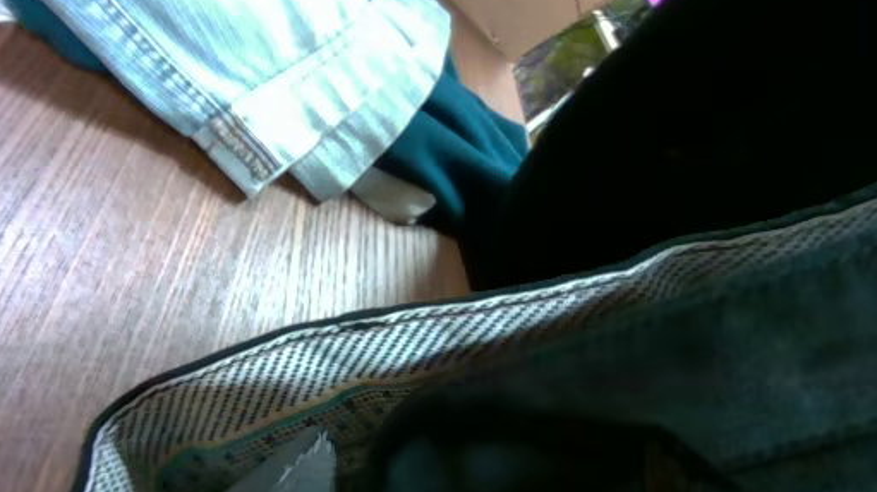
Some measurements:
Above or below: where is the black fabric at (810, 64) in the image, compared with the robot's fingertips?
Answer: above
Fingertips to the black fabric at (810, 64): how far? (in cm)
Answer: 17.1 centimeters
